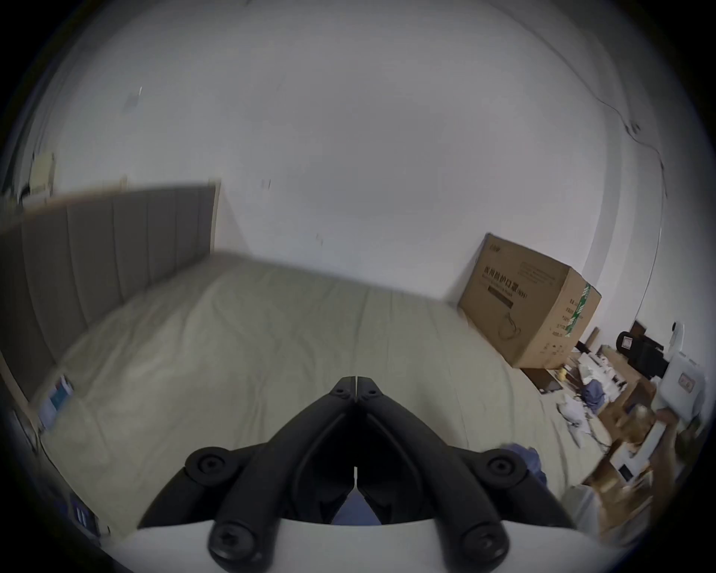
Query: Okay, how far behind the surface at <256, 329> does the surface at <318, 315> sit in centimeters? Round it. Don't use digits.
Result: Seventeen centimetres.
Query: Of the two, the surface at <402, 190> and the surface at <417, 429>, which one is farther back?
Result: The surface at <402, 190>.
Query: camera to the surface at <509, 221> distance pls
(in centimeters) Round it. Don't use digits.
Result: One hundred seven centimetres.
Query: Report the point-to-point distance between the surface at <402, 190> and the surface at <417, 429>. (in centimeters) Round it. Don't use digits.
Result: One hundred eight centimetres.
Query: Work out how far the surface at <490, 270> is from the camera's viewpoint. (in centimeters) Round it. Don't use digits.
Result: One hundred four centimetres.
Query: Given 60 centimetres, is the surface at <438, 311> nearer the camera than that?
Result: No.
